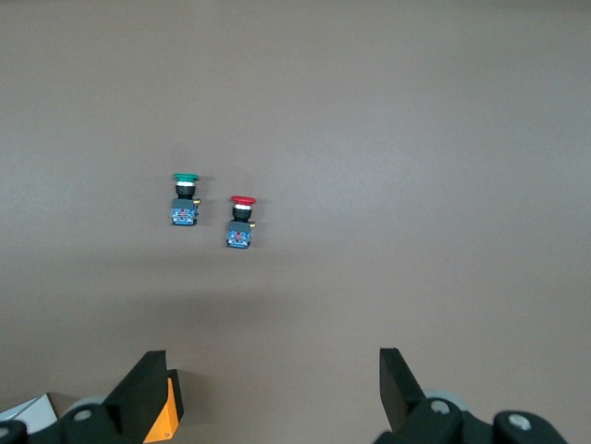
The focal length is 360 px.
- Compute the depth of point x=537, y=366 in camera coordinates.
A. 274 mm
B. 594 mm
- B
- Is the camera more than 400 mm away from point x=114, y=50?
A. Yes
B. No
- A
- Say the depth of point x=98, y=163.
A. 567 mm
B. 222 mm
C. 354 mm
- A
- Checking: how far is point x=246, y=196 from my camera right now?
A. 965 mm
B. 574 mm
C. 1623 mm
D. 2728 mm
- B
